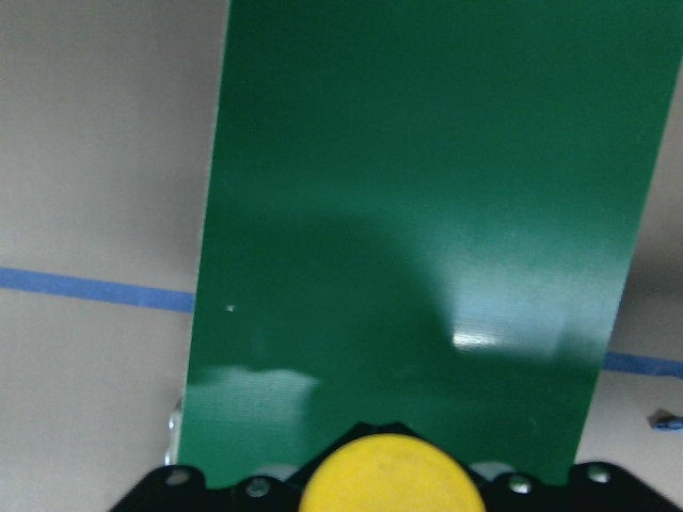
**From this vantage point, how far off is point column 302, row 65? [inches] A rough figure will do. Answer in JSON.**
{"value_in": 6}

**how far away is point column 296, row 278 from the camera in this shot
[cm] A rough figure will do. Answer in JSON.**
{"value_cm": 17}

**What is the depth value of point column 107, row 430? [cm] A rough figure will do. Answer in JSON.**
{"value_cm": 25}

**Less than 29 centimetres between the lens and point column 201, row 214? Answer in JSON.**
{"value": true}

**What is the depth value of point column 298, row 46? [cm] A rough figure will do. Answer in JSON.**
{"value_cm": 15}

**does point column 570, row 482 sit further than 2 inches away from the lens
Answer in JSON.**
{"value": true}

